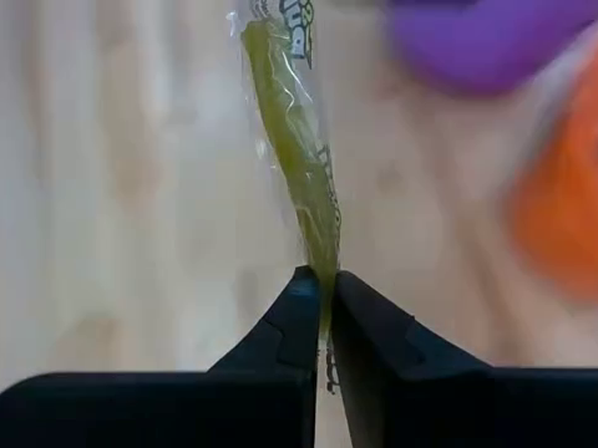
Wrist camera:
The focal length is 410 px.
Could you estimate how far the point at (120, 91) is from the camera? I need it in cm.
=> 33.5cm
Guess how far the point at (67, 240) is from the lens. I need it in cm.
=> 29.9cm
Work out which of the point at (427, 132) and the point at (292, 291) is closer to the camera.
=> the point at (292, 291)
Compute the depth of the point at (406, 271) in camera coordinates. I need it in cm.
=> 28.9cm
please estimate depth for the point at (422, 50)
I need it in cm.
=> 29.2cm
